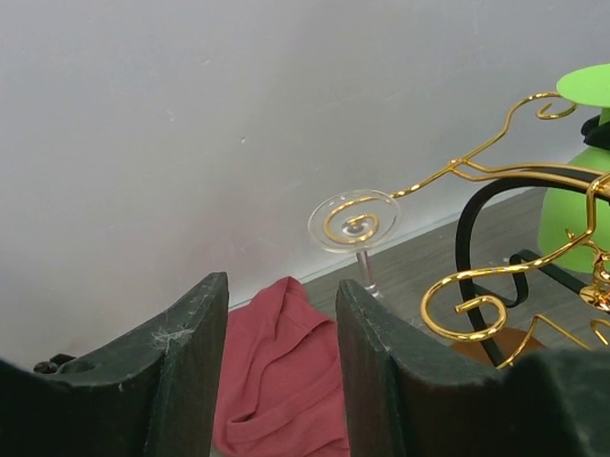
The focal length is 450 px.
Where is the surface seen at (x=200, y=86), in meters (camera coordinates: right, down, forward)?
(-0.117, -0.159, 0.494)

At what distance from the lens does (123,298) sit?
1.998 feet

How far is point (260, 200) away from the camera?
0.60 meters

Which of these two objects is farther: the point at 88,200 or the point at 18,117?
the point at 88,200

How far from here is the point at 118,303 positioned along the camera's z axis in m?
0.61

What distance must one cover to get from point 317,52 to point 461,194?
1.078 ft

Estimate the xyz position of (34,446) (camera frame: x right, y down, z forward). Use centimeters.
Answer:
(-2.6, 2.1, 4.1)

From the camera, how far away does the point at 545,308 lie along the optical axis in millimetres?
533

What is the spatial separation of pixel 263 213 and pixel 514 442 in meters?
0.57

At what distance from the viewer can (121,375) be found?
2.49 inches

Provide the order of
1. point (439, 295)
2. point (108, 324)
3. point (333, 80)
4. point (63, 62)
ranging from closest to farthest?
point (63, 62) → point (333, 80) → point (439, 295) → point (108, 324)

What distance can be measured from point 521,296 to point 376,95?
1.022 feet

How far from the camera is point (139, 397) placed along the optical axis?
6.0 cm

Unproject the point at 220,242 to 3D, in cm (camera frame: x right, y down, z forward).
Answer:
(-11.6, 1.9, 61.2)

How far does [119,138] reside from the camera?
0.49m

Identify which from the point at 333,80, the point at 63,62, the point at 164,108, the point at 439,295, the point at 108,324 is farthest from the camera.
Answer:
the point at 108,324

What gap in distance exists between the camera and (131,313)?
628 millimetres

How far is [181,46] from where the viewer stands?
46.7cm

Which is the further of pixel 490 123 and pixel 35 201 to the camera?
pixel 490 123

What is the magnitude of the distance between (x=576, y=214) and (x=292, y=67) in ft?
1.07

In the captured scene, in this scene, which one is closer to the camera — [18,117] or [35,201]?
[18,117]

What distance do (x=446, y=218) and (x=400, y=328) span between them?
0.63 meters

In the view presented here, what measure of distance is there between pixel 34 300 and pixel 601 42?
0.84 meters
